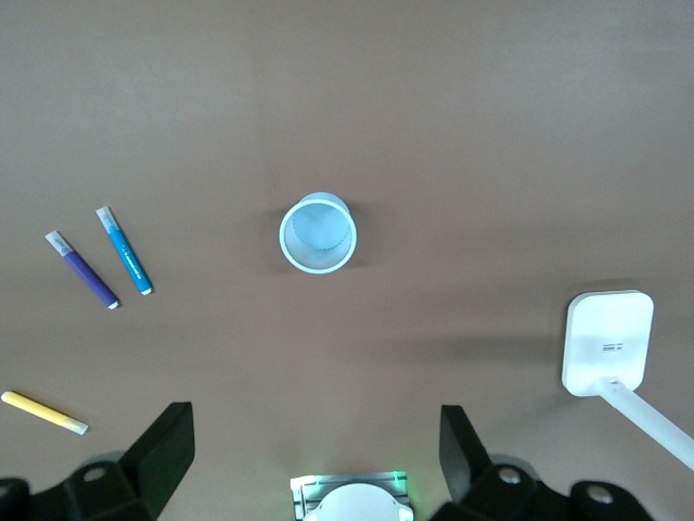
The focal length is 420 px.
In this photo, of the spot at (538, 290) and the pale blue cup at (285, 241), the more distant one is the spot at (538, 290).
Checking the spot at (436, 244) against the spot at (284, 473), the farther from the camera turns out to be the spot at (284, 473).
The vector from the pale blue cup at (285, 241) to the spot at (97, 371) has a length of 39.4 cm.
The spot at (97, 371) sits 64.7 cm from the camera.
